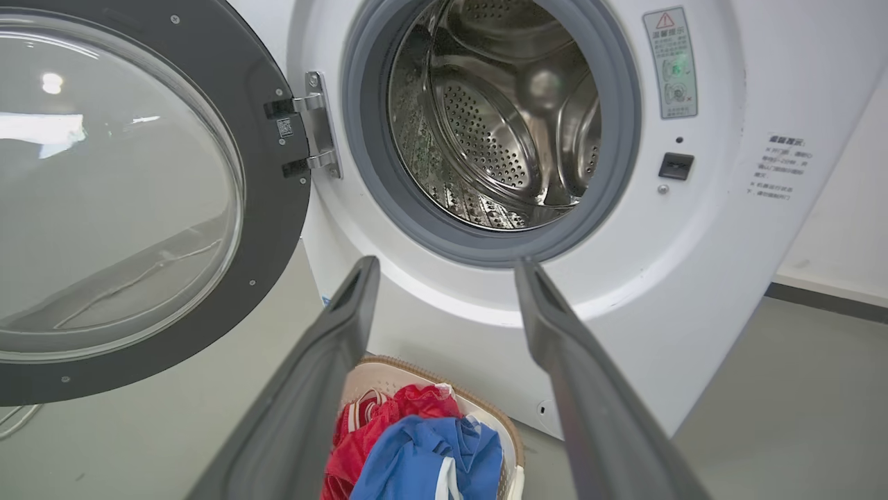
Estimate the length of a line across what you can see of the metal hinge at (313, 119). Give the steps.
Actual size ≈ 11.5 cm
Endpoints: (305, 76), (322, 167)
Size in the image = sqrt((322 - 305)^2 + (167 - 76)^2) = 93 px
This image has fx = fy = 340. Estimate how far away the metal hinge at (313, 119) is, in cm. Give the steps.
Depth = focal length * actual size / size in the image = 340 * 11.5 / 93 = 42.0 cm
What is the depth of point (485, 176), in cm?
79.8
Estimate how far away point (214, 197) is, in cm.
39.4
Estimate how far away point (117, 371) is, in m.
0.386
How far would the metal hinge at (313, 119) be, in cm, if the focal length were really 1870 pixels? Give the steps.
Depth = focal length * actual size / size in the image = 1870 * 11.5 / 93 = 231.2 cm
